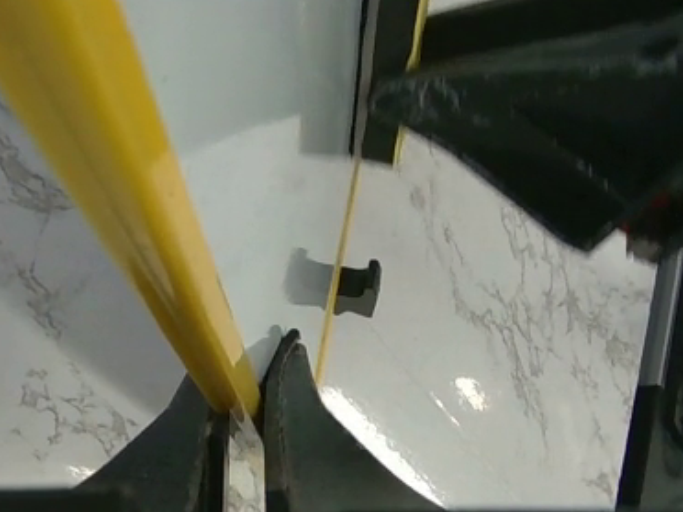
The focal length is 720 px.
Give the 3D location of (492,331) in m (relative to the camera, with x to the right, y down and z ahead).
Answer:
(0.085, 0.043, 0.420)

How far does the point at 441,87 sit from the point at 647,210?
0.07 m

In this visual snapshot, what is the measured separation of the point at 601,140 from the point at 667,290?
483 mm

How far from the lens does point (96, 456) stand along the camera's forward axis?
22.0 cm

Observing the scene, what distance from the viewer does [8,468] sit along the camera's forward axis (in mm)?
198

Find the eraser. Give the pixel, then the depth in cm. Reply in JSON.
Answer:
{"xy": [391, 39], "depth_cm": 22.6}

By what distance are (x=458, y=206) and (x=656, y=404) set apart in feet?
0.93

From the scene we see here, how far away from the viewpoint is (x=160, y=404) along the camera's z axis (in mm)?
242

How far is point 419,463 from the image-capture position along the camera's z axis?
349mm

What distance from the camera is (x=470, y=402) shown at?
1.286ft

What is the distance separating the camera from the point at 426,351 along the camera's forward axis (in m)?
0.37

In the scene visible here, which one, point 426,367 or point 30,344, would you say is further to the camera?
point 426,367

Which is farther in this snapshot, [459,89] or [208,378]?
[459,89]

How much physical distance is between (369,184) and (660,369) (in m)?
0.36

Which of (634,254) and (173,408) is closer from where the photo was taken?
(173,408)

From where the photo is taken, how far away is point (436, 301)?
38.0cm

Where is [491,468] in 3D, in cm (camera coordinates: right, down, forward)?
(8.0, 11.5, 39.7)

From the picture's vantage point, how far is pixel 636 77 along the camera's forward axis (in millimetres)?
197
